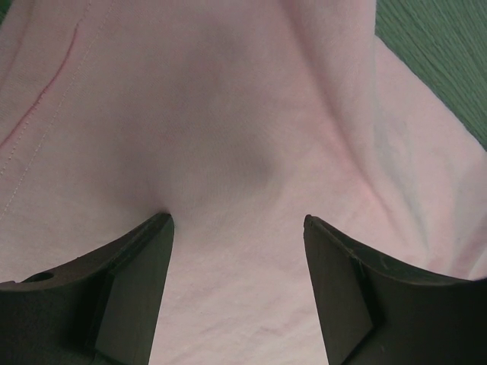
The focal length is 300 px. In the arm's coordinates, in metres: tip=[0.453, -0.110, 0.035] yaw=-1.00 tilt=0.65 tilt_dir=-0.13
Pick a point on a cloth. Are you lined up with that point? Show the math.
Cloth: pixel (240, 118)
Spot straight below the gripper: (223, 206)
Offset right in the image: about 0.009 m
Offset up in the image: about 0.048 m
Image right, in the arm's axes = (cos(yaw), sin(yaw)) = (cos(-1.00), sin(-1.00)) = (0.540, -0.841)
Image up, in the arm's axes = (-sin(yaw), cos(yaw)) = (0.841, 0.540)
Move = offset right * image right + offset up * image up = 0.009 * (0.540, -0.841) + 0.048 * (0.841, 0.540) = (0.045, 0.018) m
Goal = tip + move = (0.453, -0.110) + (0.045, 0.018) = (0.498, -0.092) m
Length of the move = sqrt(0.045^2 + 0.018^2) = 0.048 m
Lined up (within 0.02 m)? 0.048 >= 0.02, so no
